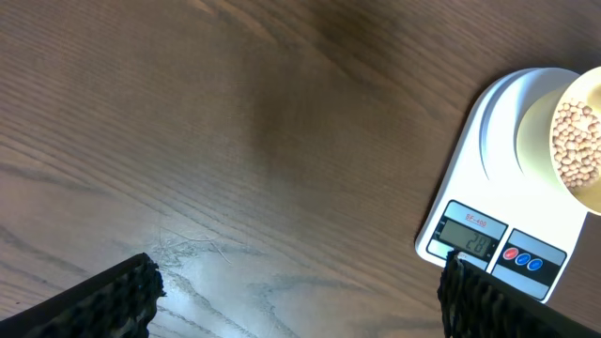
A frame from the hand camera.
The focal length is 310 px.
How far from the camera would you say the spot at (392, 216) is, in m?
0.295
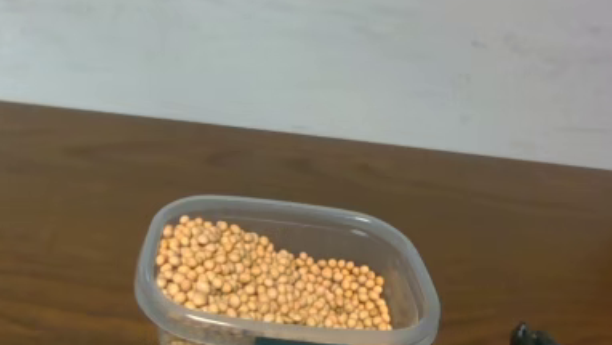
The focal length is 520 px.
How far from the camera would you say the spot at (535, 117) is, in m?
0.683
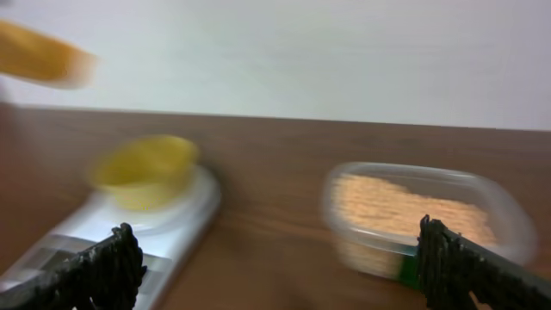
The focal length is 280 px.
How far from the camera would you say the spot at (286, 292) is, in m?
0.268
